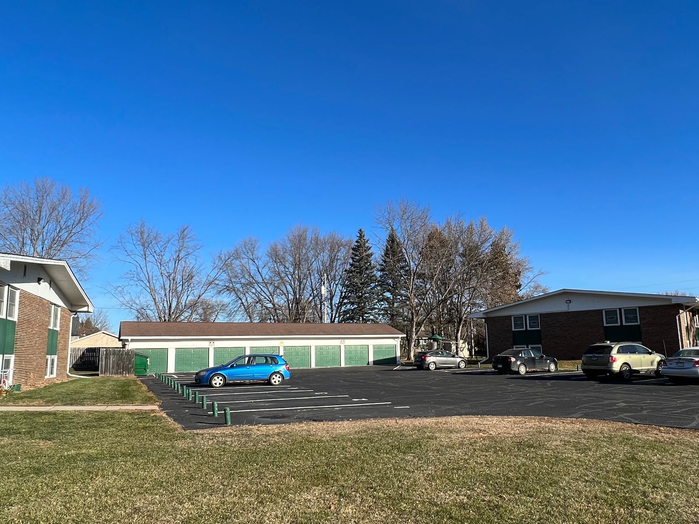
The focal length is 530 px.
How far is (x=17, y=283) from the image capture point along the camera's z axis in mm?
19747

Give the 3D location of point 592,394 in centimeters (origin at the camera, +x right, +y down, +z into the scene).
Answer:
(765, 418, 1607)

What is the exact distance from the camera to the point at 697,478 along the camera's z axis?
5.90 metres

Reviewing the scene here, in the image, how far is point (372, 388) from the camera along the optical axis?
2013cm

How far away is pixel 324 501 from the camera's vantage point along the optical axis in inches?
212

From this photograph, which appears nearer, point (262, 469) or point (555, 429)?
point (262, 469)

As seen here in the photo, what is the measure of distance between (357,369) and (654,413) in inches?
1069

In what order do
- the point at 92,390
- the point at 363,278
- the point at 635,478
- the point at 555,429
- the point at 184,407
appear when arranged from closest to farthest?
the point at 635,478
the point at 555,429
the point at 184,407
the point at 92,390
the point at 363,278

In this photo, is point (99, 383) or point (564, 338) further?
point (564, 338)

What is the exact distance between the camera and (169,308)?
55420mm

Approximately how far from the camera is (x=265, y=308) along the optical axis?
61896 mm

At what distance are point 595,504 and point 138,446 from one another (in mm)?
6693

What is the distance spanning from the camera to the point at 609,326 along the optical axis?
36676 millimetres

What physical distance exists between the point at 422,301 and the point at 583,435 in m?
44.5

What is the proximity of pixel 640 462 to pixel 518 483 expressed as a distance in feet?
6.86

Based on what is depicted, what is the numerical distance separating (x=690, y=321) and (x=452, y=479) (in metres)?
38.0

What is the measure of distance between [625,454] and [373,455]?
11.5 feet

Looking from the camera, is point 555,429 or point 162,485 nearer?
point 162,485

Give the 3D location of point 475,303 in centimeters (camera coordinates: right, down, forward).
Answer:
(1285, 427, 5261)

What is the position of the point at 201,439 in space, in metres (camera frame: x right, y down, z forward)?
(-2.49, 3.01, 8.91)

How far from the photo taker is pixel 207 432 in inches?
381

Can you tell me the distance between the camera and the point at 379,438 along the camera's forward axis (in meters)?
8.61

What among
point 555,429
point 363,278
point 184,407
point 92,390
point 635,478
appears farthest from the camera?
point 363,278
